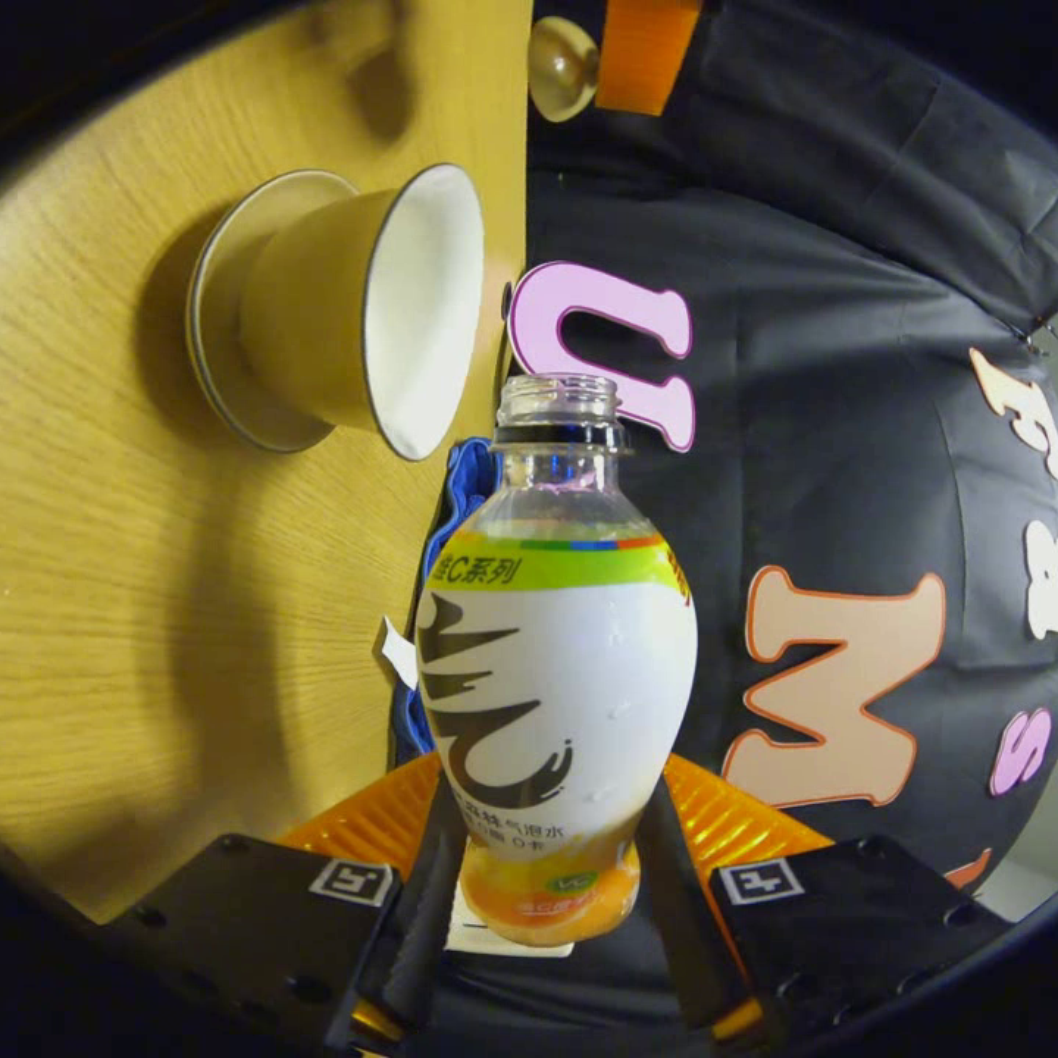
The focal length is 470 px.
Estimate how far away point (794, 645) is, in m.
0.536
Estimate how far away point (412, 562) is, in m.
0.338
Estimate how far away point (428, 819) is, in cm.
8.8
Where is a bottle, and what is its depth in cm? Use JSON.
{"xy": [554, 619], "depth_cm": 8.1}
